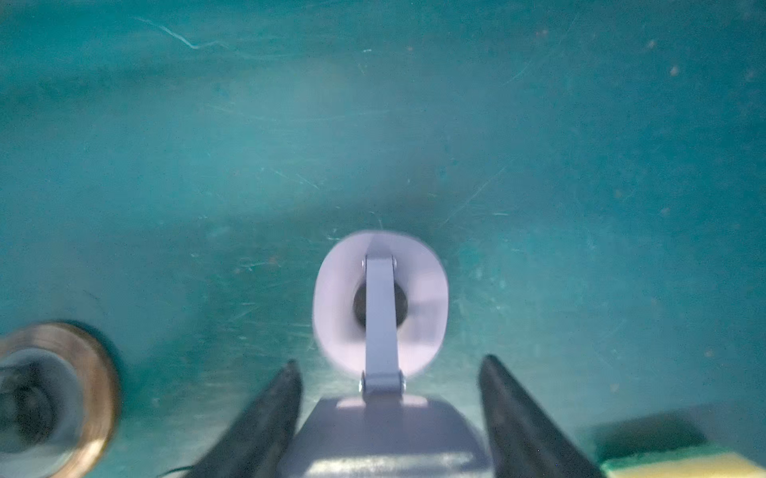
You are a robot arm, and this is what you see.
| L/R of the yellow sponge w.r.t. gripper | right |
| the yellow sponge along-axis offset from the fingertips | 0.009 metres |
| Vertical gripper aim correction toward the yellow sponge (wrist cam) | down |
